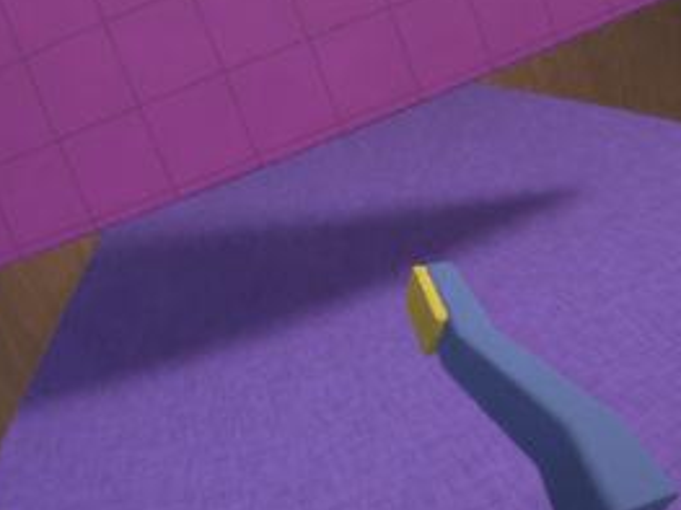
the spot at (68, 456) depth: 16 inches
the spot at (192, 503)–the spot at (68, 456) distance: 5 inches
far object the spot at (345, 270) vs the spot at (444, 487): the spot at (345, 270)
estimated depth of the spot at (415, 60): 12 inches
